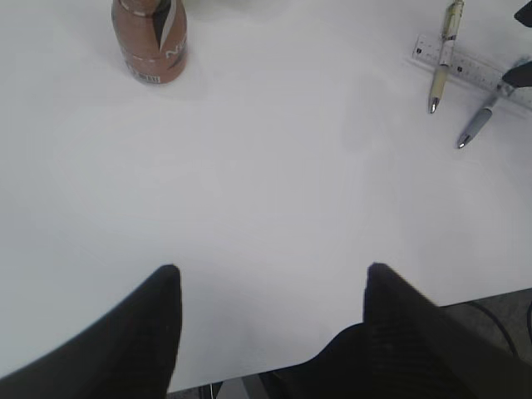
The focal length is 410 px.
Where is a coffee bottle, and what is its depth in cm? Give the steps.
Pixel: (150, 27)
Edges: (119, 41), (186, 41)
Span in the image = 186 - 119 = 67 px
Actual span ≈ 5.2 cm
Depth = focal length * actual span / span in the image = 410 * 5.2 / 67 = 31.8 cm
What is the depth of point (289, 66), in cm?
42.6
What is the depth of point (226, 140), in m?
0.40
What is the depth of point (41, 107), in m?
0.37
